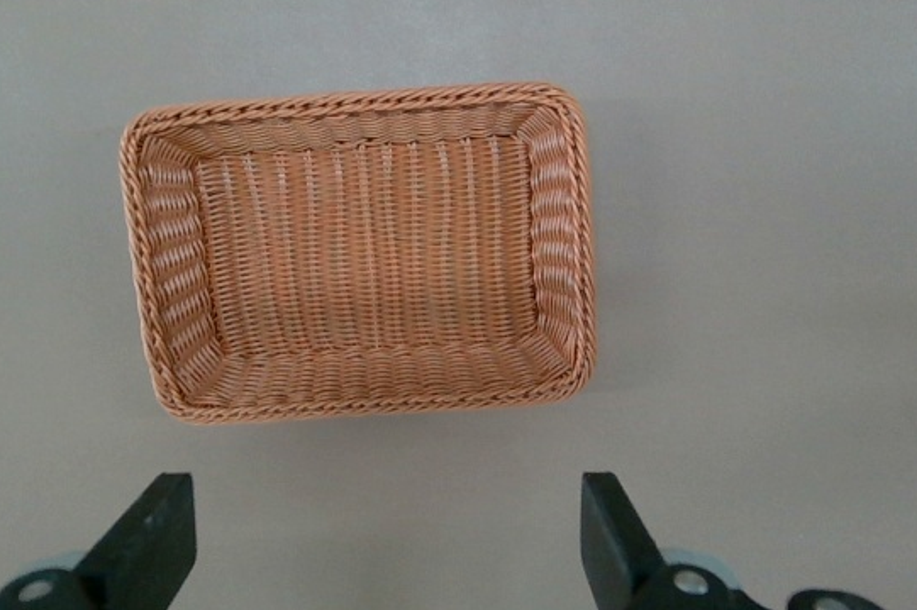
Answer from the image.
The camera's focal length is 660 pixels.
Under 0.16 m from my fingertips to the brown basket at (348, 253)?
No.

